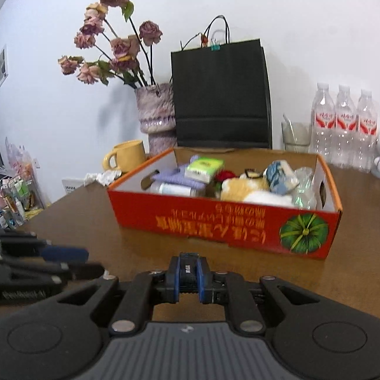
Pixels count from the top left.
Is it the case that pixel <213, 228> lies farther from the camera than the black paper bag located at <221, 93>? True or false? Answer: False
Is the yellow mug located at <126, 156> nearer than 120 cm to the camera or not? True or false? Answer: True
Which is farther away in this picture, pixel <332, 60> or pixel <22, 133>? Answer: Pixel <22, 133>
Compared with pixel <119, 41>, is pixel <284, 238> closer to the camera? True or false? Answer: True
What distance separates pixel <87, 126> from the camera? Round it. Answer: Approx. 93 cm
